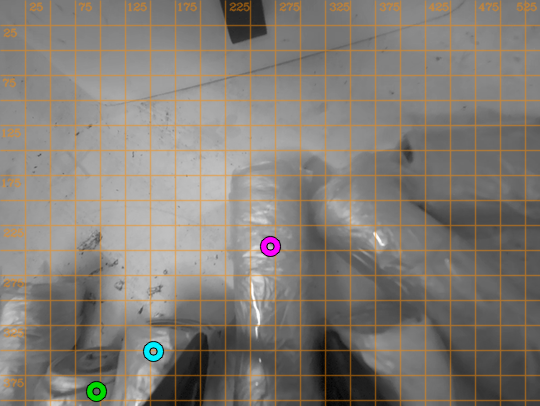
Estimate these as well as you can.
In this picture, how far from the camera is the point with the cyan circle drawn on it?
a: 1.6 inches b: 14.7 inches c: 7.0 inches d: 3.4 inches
d: 3.4 inches

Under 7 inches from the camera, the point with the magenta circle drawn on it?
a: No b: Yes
b: Yes

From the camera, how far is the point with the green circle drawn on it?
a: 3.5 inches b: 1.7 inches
a: 3.5 inches

